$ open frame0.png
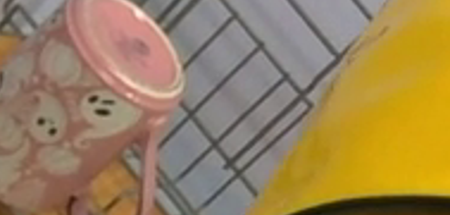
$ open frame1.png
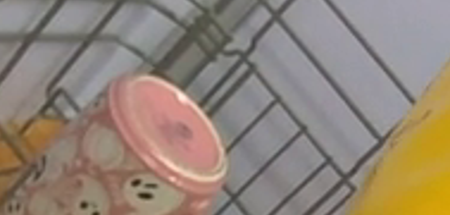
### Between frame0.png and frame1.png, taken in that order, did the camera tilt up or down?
up

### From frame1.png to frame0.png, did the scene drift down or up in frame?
up

